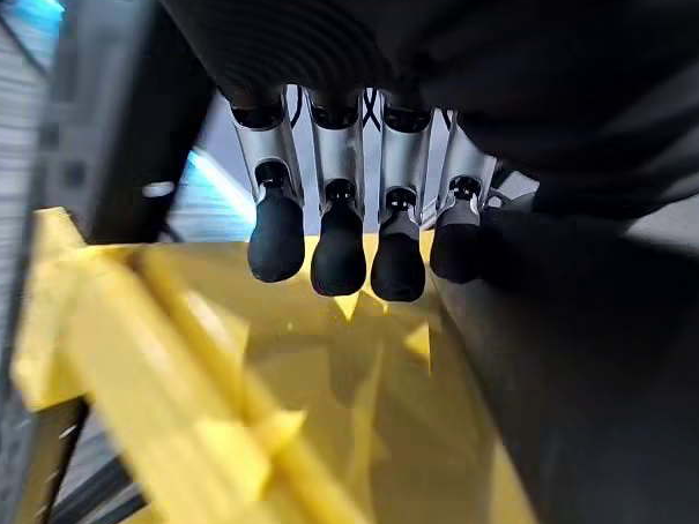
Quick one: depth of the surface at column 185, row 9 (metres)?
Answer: 0.070 metres
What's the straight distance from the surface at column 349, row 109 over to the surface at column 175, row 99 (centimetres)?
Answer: 9.7 centimetres
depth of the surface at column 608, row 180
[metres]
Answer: 0.061 metres
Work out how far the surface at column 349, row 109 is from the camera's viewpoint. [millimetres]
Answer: 107 millimetres
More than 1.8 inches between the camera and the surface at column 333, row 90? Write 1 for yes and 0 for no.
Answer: 1
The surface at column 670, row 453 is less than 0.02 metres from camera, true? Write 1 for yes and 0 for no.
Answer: 0
